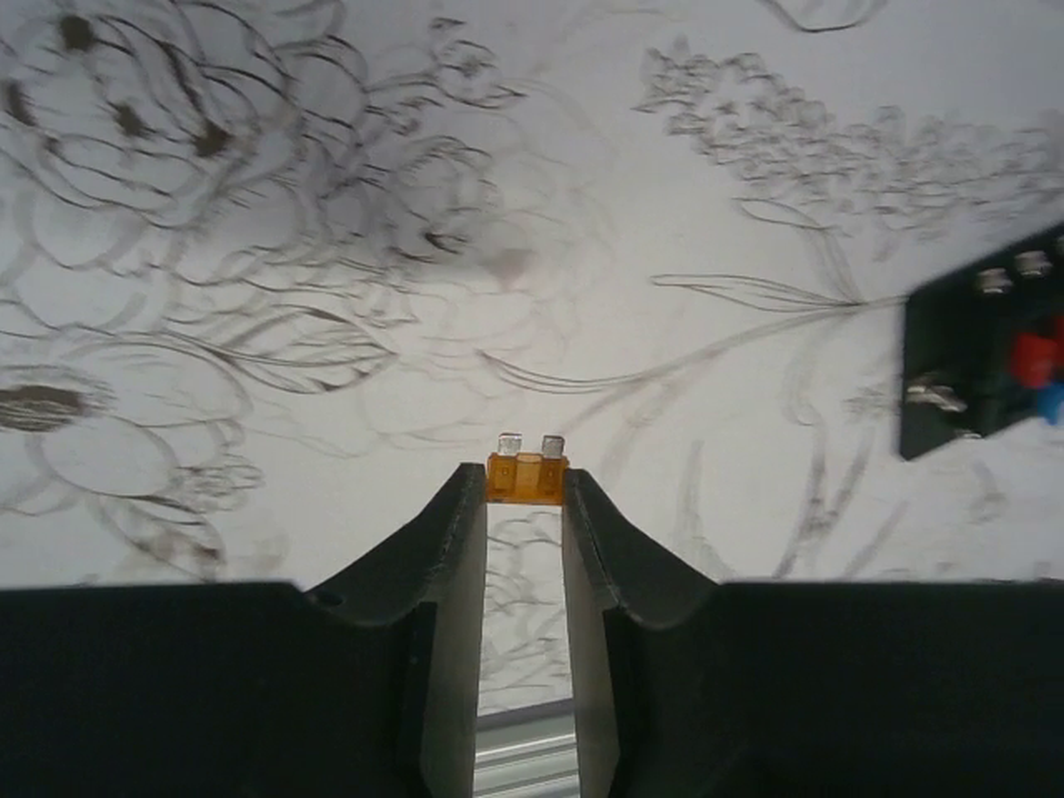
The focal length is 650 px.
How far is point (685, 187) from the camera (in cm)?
18.2
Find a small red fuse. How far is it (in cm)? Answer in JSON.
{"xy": [1036, 353], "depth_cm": 21.7}
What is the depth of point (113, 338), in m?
0.16
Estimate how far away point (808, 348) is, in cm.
22.9
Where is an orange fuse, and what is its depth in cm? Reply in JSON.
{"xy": [522, 477], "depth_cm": 14.3}
